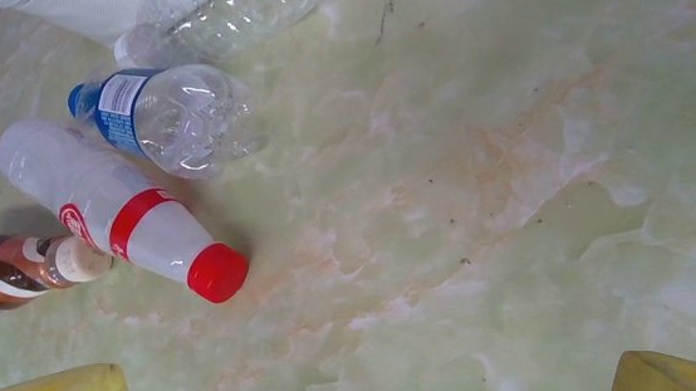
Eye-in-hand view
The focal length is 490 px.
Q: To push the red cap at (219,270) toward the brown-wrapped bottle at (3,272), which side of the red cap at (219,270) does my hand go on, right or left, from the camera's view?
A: right
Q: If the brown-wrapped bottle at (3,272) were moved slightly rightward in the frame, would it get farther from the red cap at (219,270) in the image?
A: no
